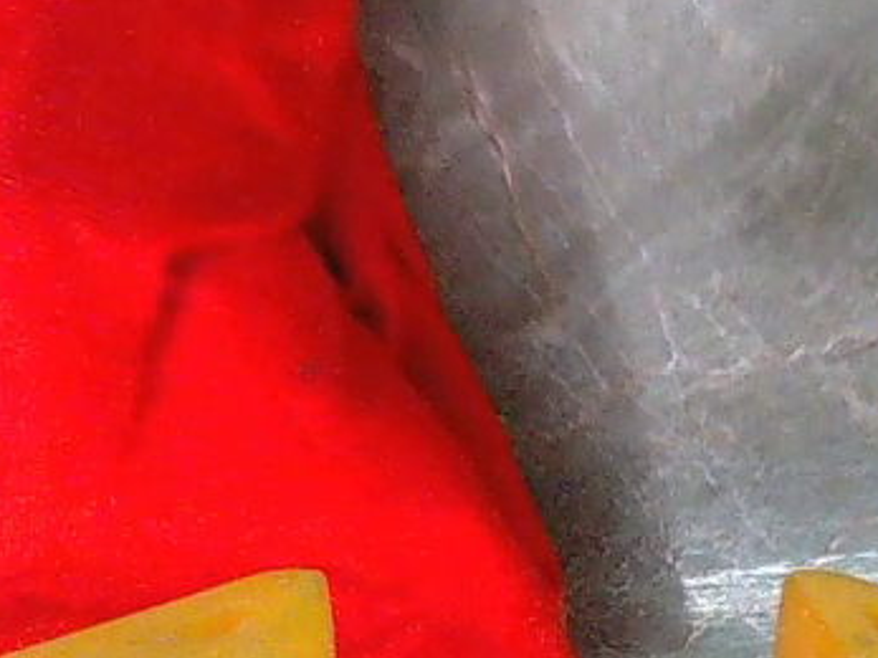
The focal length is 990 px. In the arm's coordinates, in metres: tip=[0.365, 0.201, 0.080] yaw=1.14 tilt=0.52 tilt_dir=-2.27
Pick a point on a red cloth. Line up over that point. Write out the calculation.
Red cloth: pixel (132, 360)
Where the gripper would land: (755, 371)
Error right in the image ≈ -0.067 m
Error up in the image ≈ 0.009 m
Image right, in the arm's axes = (cos(yaw), sin(yaw)) = (cos(1.14), sin(1.14)) = (0.418, 0.909)
Image up, in the arm's axes = (-sin(yaw), cos(yaw)) = (-0.909, 0.418)
Move = error right × image right + error up × image up = -0.067 × (0.418, 0.909) + 0.009 × (-0.909, 0.418) = (-0.036, -0.057) m
Goal = tip + move = (0.365, 0.201) + (-0.036, -0.057) = (0.329, 0.144) m
Length of the move = √((-0.036)² + (-0.057)²) = 0.067 m
Lined up already (within 0.02 m)? 0.067 ≥ 0.02, so no
